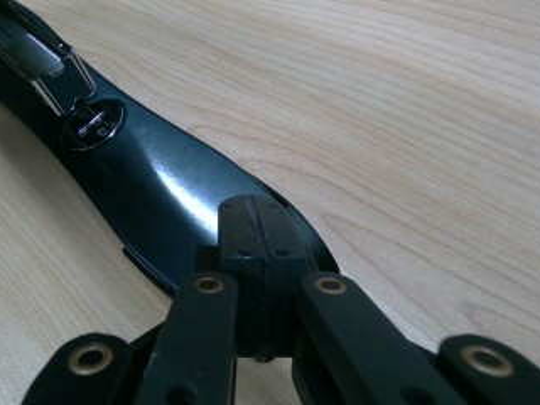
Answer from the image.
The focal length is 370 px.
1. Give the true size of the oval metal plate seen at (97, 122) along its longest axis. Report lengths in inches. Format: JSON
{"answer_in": 1.1}
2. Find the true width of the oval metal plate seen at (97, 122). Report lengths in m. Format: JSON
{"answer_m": 0.015}
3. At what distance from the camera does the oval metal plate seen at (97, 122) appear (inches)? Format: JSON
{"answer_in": 5.8}
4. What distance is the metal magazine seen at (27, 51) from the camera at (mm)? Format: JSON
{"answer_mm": 129}
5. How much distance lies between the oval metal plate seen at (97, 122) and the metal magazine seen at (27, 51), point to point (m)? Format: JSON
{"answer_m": 0.034}
